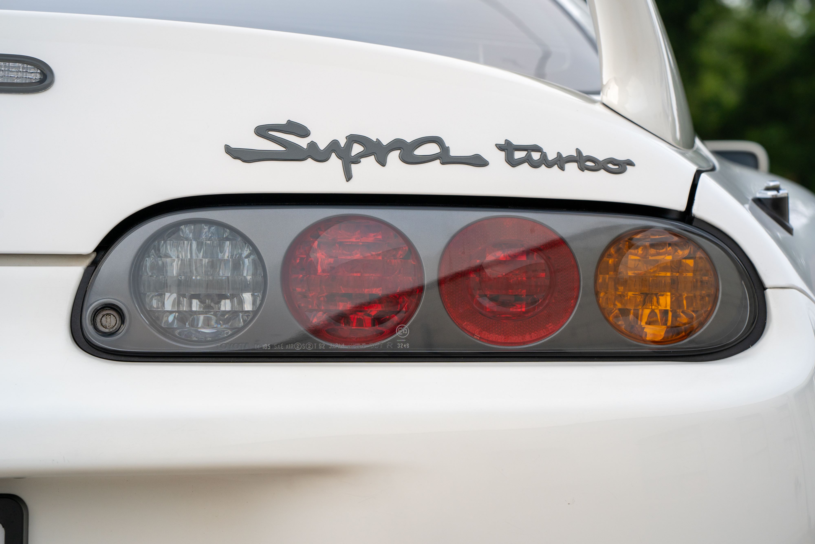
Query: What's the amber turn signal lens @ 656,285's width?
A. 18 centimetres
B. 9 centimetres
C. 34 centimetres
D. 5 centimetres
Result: B
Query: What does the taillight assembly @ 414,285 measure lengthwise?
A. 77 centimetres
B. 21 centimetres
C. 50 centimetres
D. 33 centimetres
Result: C
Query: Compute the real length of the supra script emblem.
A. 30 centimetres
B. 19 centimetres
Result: B
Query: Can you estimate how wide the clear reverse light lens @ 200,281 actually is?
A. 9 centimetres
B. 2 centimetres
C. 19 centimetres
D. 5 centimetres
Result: A
